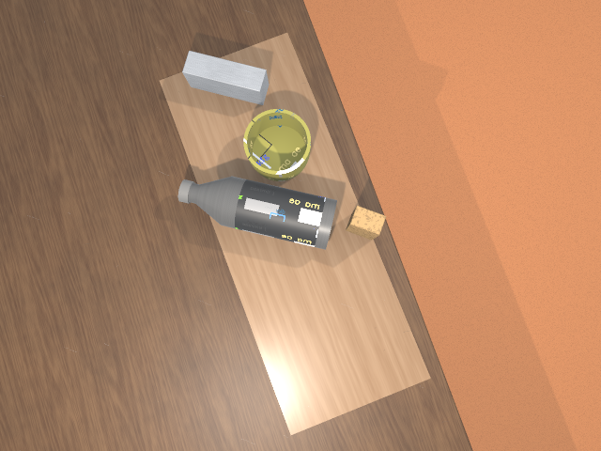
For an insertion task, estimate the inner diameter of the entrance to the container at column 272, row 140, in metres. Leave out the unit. 0.080
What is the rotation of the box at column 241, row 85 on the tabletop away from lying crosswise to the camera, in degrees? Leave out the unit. 15
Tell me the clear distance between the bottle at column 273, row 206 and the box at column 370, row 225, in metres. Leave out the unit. 0.022
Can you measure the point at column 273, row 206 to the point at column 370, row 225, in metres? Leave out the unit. 0.123
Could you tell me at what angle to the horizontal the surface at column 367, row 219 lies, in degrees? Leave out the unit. 0
